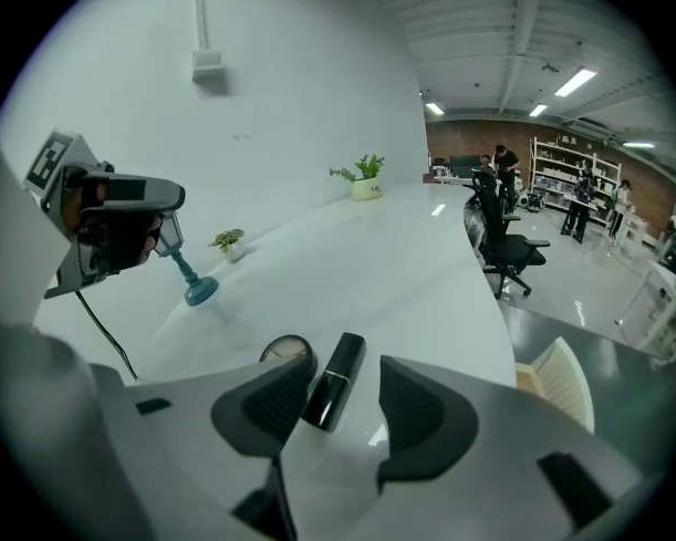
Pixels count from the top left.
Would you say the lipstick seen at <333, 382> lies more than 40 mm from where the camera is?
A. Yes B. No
A.

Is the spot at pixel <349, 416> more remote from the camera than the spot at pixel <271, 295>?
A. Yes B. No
B.

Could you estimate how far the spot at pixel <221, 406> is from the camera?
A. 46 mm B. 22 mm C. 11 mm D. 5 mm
A.

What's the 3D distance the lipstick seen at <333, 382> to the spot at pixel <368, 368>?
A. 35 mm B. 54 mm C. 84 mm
A.

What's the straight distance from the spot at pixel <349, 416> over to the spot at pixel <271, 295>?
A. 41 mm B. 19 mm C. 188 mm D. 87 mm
C.

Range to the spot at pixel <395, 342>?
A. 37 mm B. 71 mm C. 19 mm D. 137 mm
D.

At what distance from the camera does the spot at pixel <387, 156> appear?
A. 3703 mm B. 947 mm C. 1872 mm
B.

